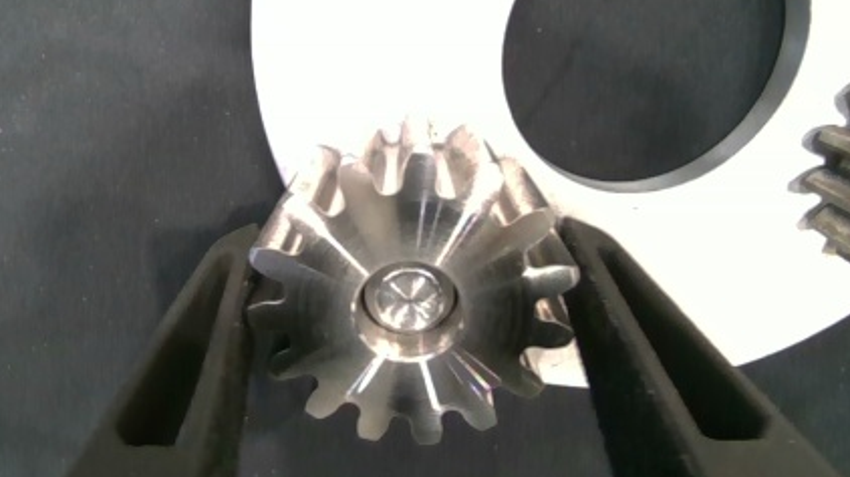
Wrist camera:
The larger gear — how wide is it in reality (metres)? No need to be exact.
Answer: around 0.05 m
